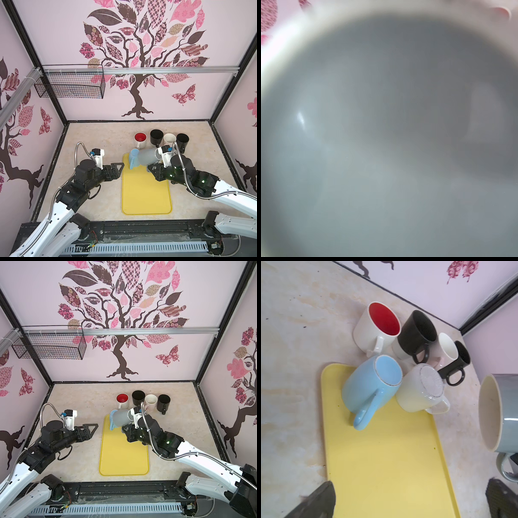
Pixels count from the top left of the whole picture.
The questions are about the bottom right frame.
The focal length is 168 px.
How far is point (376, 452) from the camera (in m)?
0.322
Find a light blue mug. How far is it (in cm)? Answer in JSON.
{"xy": [370, 385], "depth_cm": 26.8}
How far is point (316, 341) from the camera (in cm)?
33.0
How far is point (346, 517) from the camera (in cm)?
25.2
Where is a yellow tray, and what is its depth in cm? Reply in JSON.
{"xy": [388, 473], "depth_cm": 32.0}
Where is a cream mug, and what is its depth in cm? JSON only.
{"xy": [423, 390], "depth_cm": 34.2}
